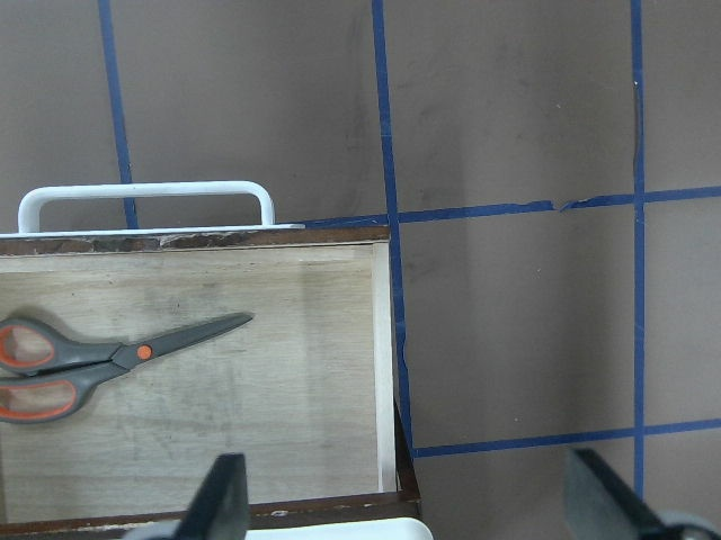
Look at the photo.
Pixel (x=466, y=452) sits 53.2 centimeters from the camera.
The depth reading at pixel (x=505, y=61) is 48.2 centimeters.
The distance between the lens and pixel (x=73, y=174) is 48.4 centimeters.
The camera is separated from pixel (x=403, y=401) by 52.2 centimeters.
